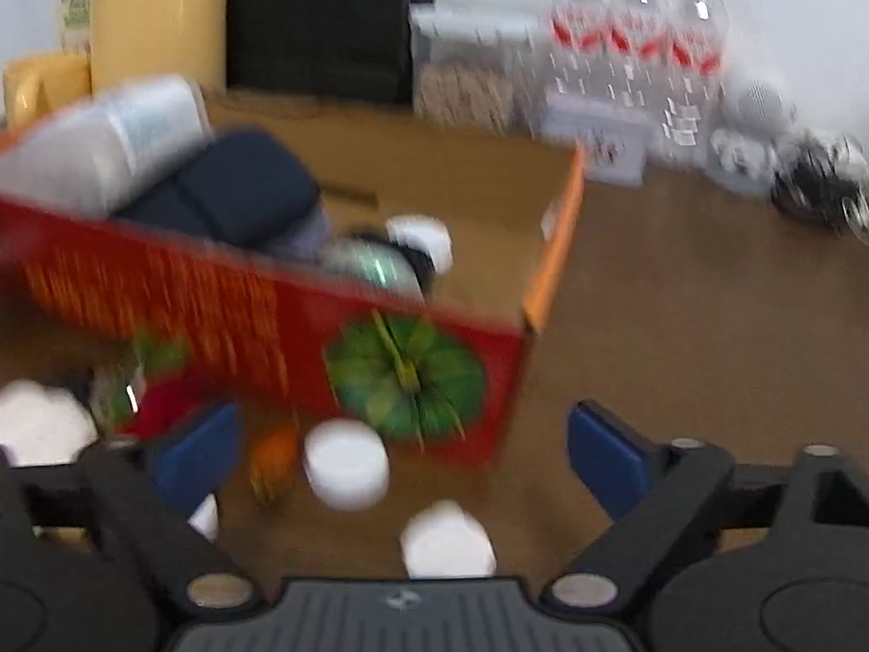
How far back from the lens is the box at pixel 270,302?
around 21.6 cm
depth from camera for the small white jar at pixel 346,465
around 21.2 cm
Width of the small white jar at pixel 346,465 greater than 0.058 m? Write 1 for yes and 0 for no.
0
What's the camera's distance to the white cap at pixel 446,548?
around 17.9 cm
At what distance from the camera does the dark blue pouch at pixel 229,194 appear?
around 30.9 cm
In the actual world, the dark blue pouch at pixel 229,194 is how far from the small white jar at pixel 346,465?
around 16.0 cm
